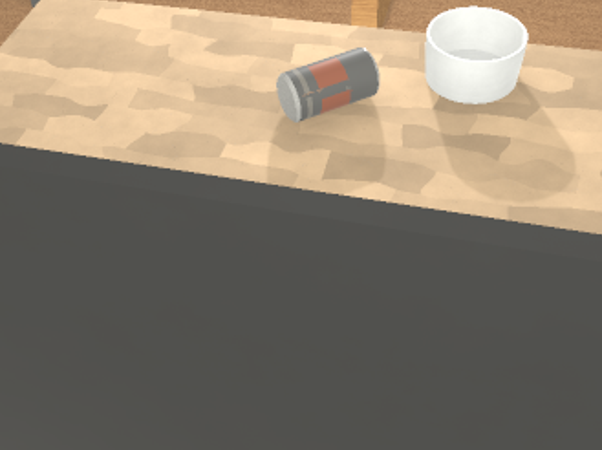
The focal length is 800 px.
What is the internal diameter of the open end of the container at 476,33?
12 cm
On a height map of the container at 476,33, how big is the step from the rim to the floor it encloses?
6 cm
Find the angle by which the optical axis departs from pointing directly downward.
43 degrees
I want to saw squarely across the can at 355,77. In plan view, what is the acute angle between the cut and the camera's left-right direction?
65 degrees
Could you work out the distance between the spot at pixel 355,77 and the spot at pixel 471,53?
21 cm
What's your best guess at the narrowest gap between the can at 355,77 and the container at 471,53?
7 cm
